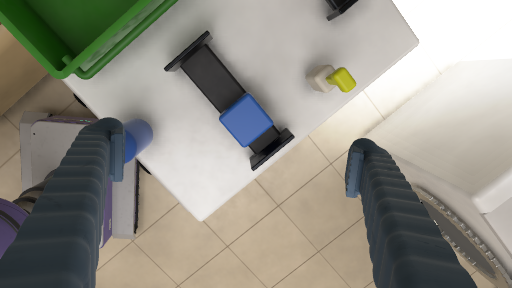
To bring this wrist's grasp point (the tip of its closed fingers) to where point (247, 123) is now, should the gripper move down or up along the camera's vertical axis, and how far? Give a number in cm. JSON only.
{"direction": "up", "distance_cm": 5.3}

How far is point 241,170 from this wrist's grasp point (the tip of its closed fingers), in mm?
556

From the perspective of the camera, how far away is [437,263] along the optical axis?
110 mm

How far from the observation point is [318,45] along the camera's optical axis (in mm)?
804

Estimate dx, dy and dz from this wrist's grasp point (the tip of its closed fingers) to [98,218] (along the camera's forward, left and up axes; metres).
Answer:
(-0.165, 0.048, -0.021)

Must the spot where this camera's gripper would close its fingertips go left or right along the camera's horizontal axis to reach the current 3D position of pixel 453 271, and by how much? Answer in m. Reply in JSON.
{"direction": "right", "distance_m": 0.076}

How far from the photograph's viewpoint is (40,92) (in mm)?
1602

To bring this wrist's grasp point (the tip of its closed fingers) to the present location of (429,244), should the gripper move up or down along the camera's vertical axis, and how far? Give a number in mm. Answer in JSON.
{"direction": "down", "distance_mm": 27}

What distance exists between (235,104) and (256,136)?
0.083m

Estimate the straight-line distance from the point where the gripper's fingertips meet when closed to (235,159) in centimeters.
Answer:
54.8

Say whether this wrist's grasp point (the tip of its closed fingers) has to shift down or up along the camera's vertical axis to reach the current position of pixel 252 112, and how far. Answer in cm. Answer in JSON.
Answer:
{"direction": "up", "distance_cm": 7.7}

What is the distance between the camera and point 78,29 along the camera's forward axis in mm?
761

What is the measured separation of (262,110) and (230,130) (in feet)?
0.269

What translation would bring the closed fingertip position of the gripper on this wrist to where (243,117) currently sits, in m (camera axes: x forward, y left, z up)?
(0.435, 0.012, 0.066)

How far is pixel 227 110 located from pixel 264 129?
9.0 cm

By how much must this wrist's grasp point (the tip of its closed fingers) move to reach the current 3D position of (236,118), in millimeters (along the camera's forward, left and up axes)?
(435, 27, 64)

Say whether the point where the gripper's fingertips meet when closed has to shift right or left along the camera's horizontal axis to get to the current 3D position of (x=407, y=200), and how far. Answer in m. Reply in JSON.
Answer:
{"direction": "right", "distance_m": 0.091}

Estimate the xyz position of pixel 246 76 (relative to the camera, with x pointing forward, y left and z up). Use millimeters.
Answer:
(809, 23, 160)

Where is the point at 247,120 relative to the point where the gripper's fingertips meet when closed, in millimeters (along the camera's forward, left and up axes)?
(437, 3, 60)

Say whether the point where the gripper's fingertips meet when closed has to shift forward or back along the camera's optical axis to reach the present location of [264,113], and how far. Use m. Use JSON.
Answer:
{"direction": "forward", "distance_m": 0.437}
